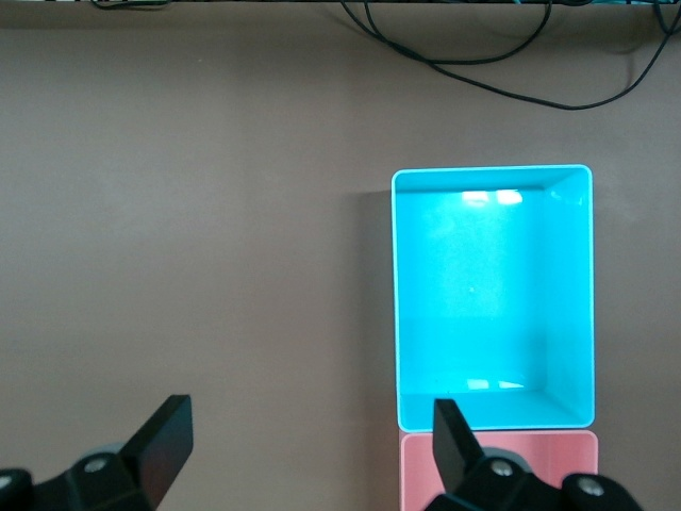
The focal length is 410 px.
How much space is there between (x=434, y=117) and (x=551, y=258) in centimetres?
25.9

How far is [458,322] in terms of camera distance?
59.6 cm

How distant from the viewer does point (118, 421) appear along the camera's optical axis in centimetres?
60.7

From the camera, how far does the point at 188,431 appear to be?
0.147 metres

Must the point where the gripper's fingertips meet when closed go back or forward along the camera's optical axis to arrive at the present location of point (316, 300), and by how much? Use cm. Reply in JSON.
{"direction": "forward", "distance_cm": 43.5}

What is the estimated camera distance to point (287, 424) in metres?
0.604

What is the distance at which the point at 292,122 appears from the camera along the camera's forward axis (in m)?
0.591

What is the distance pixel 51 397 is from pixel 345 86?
63.0 centimetres

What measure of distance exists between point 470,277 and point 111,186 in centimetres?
54.0

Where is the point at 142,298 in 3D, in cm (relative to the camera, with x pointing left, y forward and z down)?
(29.5, 60.1, 6.1)

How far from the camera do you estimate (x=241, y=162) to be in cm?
59.4

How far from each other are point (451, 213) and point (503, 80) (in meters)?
0.204

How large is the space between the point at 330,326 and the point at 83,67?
520 mm

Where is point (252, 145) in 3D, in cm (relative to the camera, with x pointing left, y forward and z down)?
(13.0, 59.3, -16.1)

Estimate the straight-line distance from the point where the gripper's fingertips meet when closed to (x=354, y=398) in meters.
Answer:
0.463

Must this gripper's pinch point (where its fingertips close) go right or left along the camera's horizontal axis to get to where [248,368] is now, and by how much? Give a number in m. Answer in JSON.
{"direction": "left", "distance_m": 0.128}

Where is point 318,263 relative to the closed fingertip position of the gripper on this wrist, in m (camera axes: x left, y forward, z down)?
(0.025, 0.433, -0.051)

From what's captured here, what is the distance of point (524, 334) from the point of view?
595 mm

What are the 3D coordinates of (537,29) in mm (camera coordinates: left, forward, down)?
(-278, 583, -326)

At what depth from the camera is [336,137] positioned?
591mm

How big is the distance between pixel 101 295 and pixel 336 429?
399 millimetres

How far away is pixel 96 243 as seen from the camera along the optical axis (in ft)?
1.969
